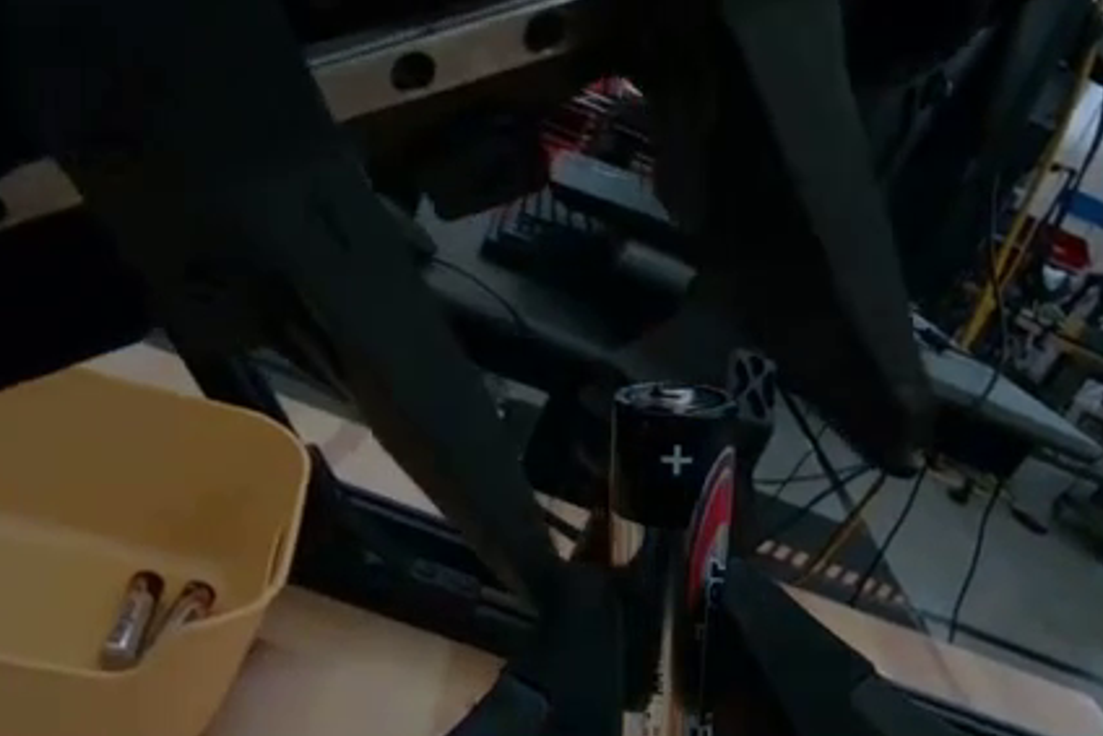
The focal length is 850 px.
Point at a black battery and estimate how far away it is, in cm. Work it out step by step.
Location: (672, 417)
Edge pixels: (623, 582), (721, 582)
Size in the image = 721 − 623 = 98 px
Physical size ≈ 1.1 cm
Depth = focal length × physical size / size in the image = 850 × 1.1 / 98 = 9.5 cm
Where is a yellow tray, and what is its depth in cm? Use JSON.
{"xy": [48, 487], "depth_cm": 36.7}
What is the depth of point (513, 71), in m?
0.126
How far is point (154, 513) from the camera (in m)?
0.380
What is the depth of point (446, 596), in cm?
41.1
